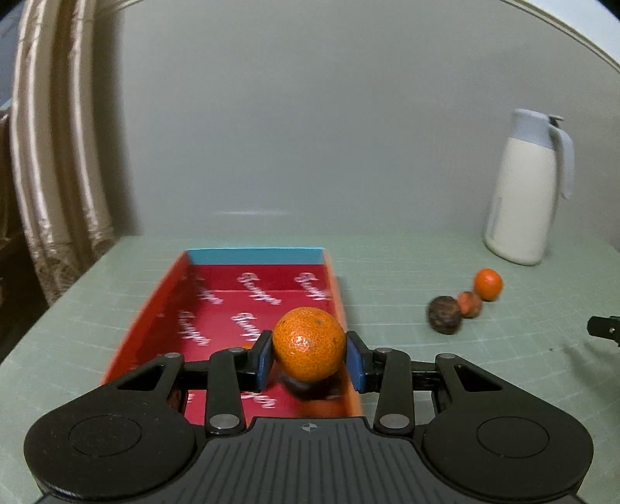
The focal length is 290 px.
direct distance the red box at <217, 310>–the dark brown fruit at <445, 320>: 24.5 centimeters
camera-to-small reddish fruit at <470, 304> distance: 28.8 centimeters
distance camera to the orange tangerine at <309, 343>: 12.5 centimeters
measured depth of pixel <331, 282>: 26.5 centimeters
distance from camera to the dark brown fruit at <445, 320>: 27.2 centimeters
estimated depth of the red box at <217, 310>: 30.8 centimeters
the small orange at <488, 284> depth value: 31.0 centimeters
